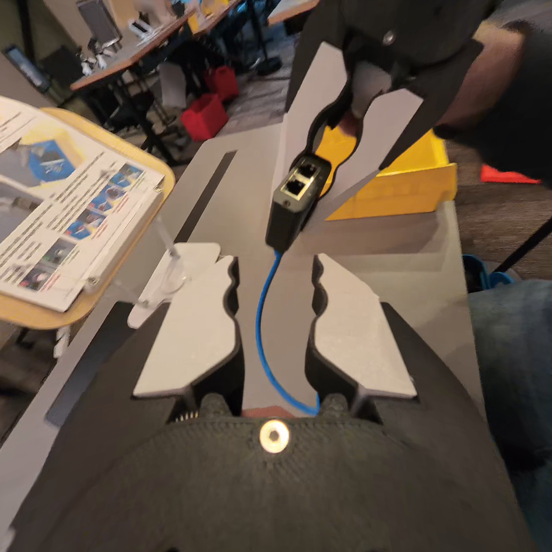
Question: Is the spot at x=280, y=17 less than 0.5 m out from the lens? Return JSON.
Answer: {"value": false}

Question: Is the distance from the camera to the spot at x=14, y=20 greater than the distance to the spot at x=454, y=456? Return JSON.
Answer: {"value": true}

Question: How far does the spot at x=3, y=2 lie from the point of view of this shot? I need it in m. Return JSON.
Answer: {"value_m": 4.24}

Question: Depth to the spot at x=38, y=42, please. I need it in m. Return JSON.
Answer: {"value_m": 4.63}

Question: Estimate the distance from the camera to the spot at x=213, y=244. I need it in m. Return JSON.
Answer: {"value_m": 0.55}

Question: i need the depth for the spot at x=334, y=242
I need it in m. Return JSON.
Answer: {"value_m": 0.45}

